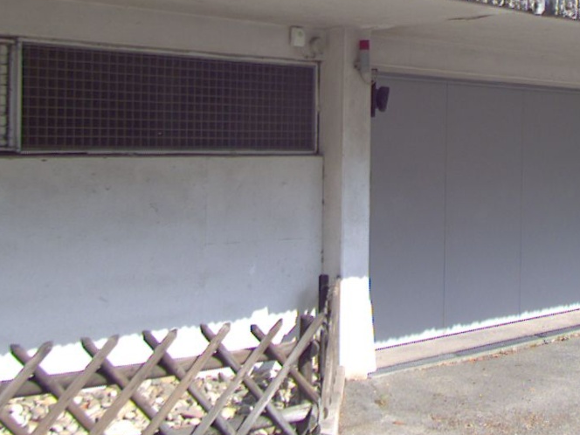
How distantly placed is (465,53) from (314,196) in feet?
5.81

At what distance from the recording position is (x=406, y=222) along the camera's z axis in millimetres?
6821

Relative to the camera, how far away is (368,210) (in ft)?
19.0

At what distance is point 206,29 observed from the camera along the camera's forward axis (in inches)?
204

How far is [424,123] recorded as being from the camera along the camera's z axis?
22.6ft

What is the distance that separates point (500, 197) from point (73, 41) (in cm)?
411

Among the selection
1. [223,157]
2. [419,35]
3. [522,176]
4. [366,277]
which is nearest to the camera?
[223,157]

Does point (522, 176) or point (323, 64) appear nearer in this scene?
point (323, 64)

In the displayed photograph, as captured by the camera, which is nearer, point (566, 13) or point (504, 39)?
point (566, 13)

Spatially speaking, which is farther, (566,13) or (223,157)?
(223,157)

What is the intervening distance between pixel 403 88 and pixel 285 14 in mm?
1812

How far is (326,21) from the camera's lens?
5.48 metres

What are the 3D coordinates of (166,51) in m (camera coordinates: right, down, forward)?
(-0.72, -0.95, 5.12)

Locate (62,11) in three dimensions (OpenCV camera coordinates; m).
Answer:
(-1.21, -1.06, 4.66)

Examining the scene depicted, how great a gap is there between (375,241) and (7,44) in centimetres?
312

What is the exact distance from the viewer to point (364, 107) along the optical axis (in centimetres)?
571

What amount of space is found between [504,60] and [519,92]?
812 millimetres

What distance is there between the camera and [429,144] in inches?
272

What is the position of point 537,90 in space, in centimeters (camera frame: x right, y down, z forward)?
(227, -111, 770)

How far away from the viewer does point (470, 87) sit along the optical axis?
7.17 m

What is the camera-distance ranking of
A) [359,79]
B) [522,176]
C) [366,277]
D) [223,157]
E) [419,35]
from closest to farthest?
1. [223,157]
2. [359,79]
3. [419,35]
4. [366,277]
5. [522,176]

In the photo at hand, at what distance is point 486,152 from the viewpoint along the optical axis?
24.0 ft

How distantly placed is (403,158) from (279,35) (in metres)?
1.69
